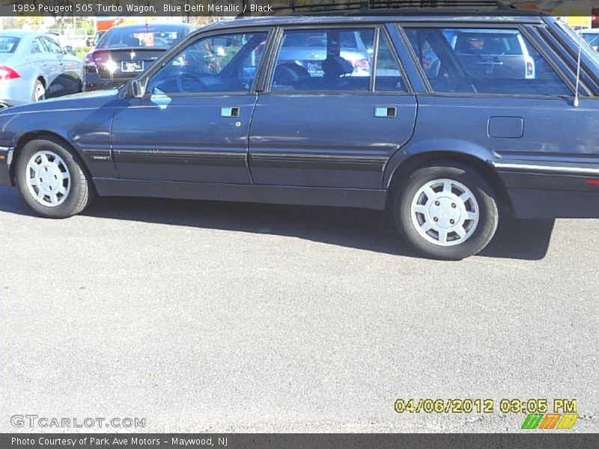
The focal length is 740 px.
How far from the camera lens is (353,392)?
3.21m

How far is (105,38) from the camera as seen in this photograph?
470 inches

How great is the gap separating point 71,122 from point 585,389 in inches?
166

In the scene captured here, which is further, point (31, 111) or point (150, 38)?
point (150, 38)

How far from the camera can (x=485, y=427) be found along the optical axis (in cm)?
295

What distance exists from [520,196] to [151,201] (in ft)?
11.1

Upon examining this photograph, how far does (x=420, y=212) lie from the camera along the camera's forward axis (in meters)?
4.97

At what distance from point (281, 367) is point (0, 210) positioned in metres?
4.03

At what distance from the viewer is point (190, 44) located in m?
5.54

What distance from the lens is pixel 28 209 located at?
6.42 m

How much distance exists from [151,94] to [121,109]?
0.26 metres

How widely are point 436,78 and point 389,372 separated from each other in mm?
2299

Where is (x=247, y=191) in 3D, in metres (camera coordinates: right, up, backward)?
(-0.38, 0.24, -5.34)

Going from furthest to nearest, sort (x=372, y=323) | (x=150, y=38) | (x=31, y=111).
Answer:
(x=150, y=38), (x=31, y=111), (x=372, y=323)

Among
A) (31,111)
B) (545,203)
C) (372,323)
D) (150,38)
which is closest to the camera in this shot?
(372,323)

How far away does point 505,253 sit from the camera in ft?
16.8

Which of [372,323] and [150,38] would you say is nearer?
[372,323]

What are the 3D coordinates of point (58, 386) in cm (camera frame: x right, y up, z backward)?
(-108, -73, -329)

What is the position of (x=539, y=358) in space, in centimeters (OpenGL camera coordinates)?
(114, -64, -351)

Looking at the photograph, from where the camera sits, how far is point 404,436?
2.89 metres

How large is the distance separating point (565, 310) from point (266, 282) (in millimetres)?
1750

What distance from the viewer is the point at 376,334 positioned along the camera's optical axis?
3791 millimetres

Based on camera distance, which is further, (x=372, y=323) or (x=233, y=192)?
(x=233, y=192)
